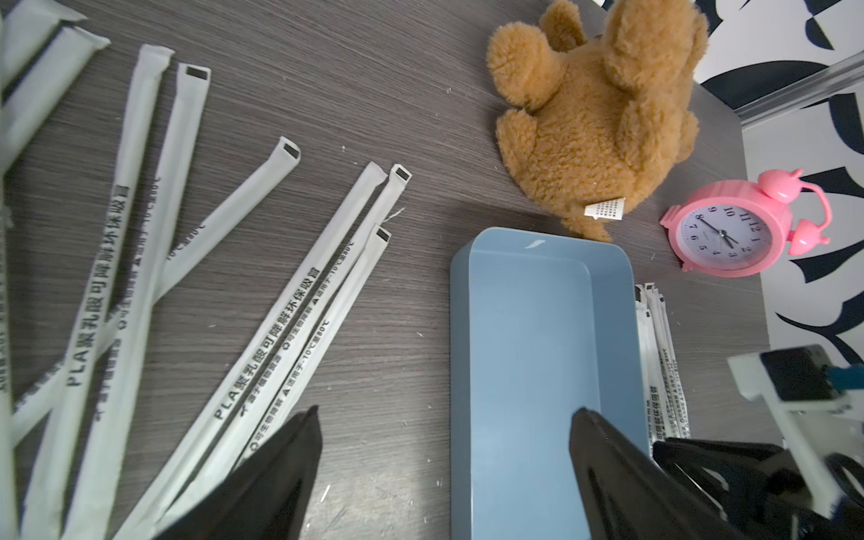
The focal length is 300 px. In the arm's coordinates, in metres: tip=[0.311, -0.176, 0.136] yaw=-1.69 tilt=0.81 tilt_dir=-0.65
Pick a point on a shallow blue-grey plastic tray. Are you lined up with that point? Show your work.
Shallow blue-grey plastic tray: at (544, 338)
Going straight down, the gripper lands at: (353, 378)
Gap right in the image ≈ 0.167 m
Gap up in the image ≈ 0.022 m
Image right, in the arm's axes = (cos(yaw), sin(yaw)) = (cos(-1.69), sin(-1.69)) = (-0.119, -0.993)
Image up, in the arm's axes = (-sin(yaw), cos(yaw)) = (0.993, -0.119)
Move = gap right * image right + gap up * image up = 0.167 * (-0.119, -0.993) + 0.022 * (0.993, -0.119) = (0.002, -0.168) m
Target = tip + move = (0.311, -0.176) + (0.002, -0.168) = (0.313, -0.344) m
Distance to move = sqrt(0.002^2 + (-0.168)^2) = 0.168 m
Lined up (within 0.02 m)? 0.168 >= 0.02, so no
